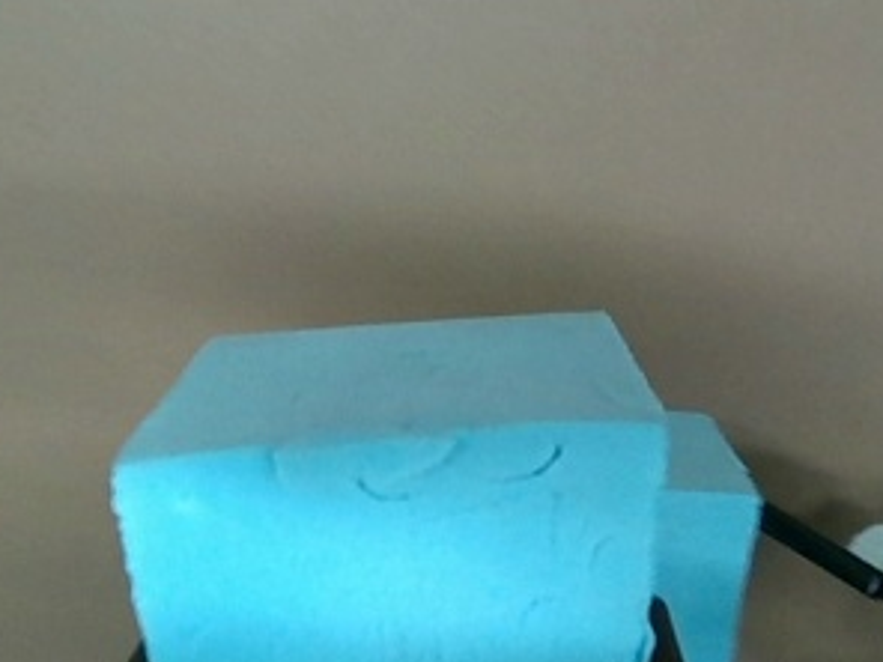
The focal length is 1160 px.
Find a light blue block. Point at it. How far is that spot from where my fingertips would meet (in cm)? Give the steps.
Where the fingertips would meet: pixel (417, 655), depth ≈ 16.4 cm
Light blue block: pixel (392, 520), depth ≈ 12.3 cm
Forward = object depth − fingertip depth = 12.3 − 16.4 = -4.1 cm
Right of the fingertips ≈ 0.0 cm
Down from the fingertips ≈ -3.0 cm
Total distance = √(forward² + right² + down²) = √((-4.1)² + 0.0² + (-3.0)²) = 5.1 cm
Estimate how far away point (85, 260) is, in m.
0.319
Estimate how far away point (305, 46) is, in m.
0.312
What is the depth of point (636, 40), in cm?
31.6
